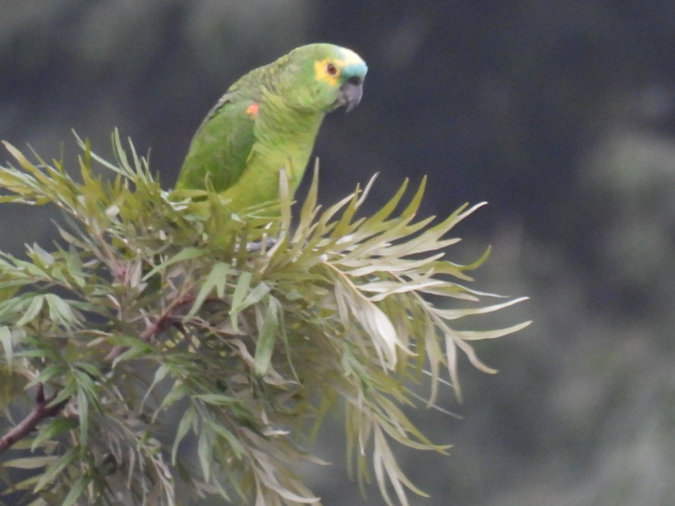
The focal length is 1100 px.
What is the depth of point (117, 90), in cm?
122.7
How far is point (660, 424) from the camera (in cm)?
120.1
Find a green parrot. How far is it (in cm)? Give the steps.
Pixel: (270, 123)
Edges: (176, 188), (351, 50)
Apparent span = sqrt((351 - 176)^2 + (188 - 50)^2) = 223 px
True span: about 21.0 cm
Depth = focal length * true span / apparent span = 1100 * 21.0 / 223 = 103.6 cm
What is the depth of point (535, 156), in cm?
122.4
